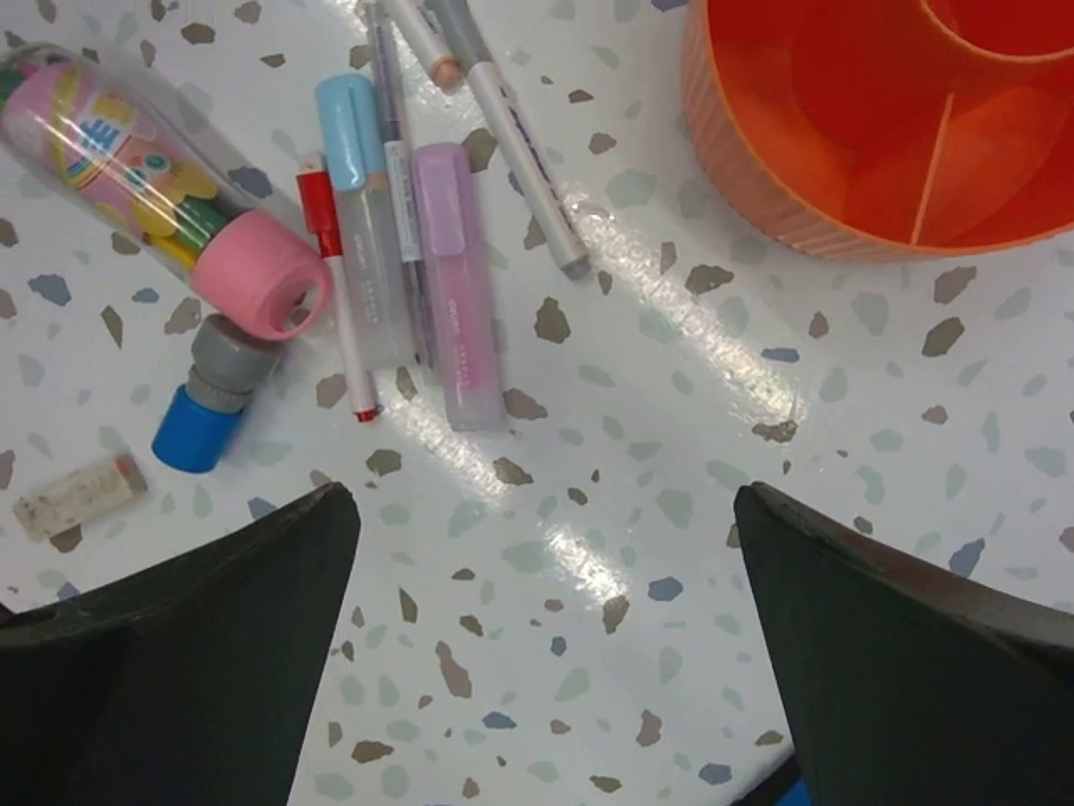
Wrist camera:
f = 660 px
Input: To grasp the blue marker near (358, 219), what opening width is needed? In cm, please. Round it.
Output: 2 cm
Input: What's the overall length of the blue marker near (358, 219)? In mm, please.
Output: 116 mm
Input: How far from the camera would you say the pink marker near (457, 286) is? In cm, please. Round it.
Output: 27 cm
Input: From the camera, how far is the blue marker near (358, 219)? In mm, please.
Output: 267 mm
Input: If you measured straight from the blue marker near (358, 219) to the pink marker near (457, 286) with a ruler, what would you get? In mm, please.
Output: 48 mm
